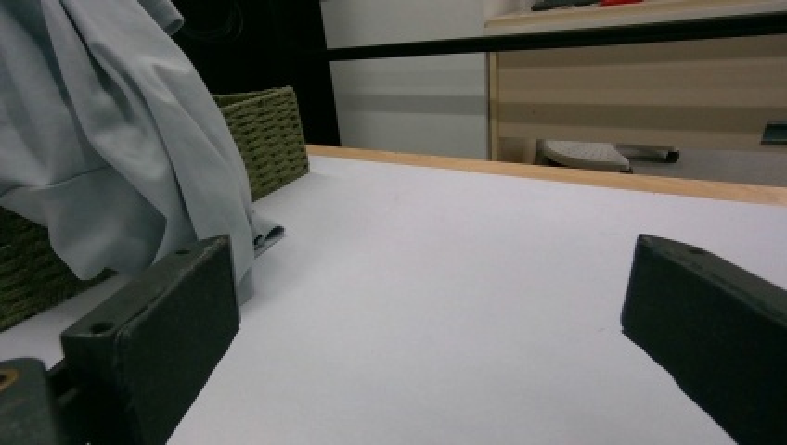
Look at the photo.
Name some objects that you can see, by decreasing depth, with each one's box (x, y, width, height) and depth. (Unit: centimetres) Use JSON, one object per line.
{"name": "green woven basket", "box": [0, 87, 308, 245], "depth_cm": 50.4}
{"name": "gray cloth", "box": [0, 0, 280, 280], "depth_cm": 28.7}

